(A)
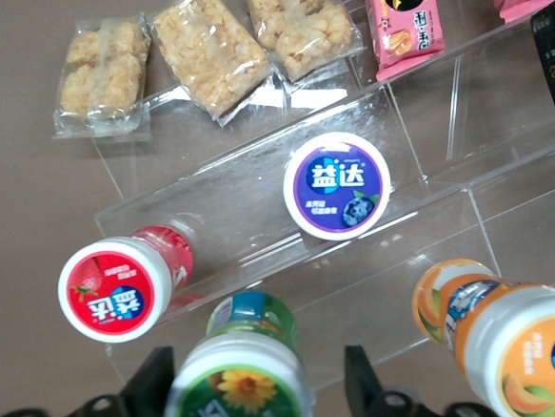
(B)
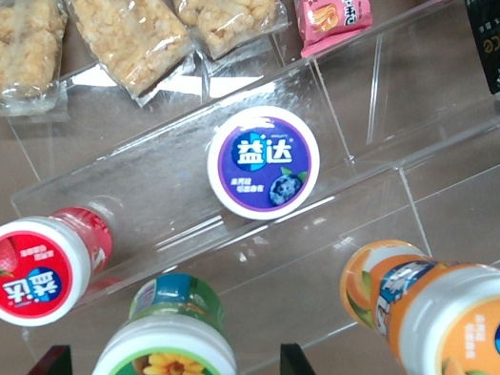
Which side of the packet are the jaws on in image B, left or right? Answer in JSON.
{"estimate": "right"}
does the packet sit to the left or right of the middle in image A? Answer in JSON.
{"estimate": "right"}
